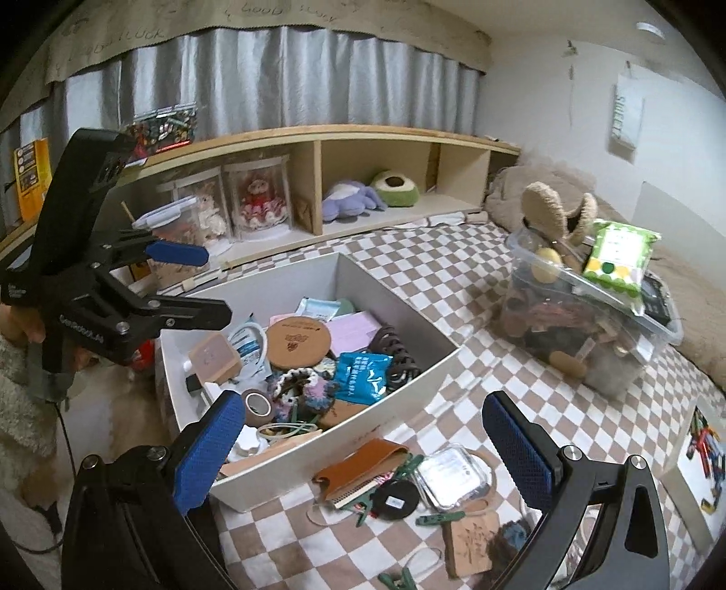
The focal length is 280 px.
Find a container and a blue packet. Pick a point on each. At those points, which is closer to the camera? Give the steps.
Container: at (576, 326), depth ~ 38.6 cm
Blue packet: at (359, 376), depth ~ 31.9 cm
Compare the depths: 31.9 < 38.6
Closer: blue packet
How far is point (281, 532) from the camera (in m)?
0.223
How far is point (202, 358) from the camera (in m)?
0.324
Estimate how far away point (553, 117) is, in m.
0.793
